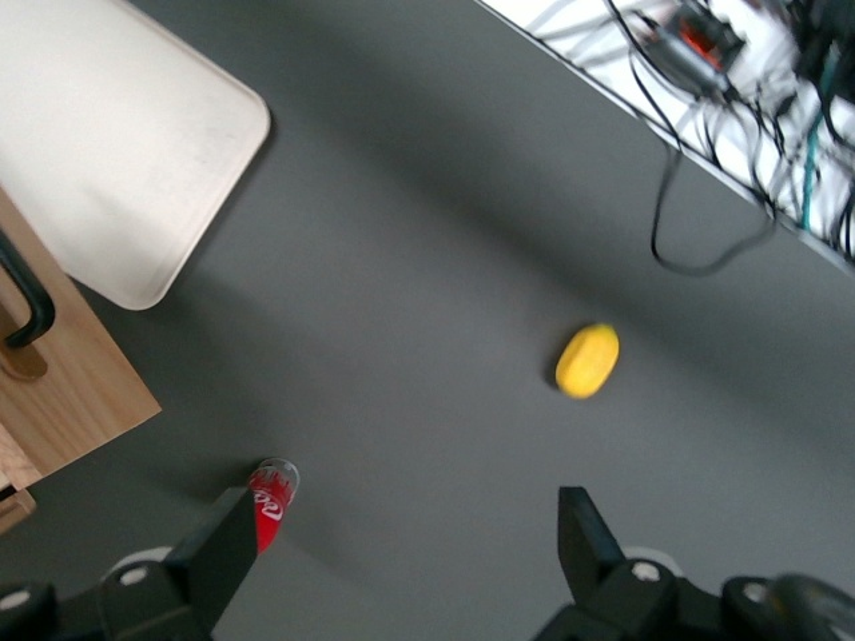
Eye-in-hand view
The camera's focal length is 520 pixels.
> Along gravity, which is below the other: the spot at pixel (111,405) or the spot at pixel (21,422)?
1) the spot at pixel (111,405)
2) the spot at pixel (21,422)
1) the spot at pixel (111,405)
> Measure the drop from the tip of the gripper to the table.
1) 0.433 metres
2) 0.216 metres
1) 0.433 metres
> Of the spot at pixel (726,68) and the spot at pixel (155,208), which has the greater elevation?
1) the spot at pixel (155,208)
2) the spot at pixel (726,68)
2) the spot at pixel (726,68)
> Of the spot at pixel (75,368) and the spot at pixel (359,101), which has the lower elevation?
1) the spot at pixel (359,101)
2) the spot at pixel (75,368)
1) the spot at pixel (359,101)
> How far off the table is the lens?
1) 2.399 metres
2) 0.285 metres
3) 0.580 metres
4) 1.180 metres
3) 0.580 metres
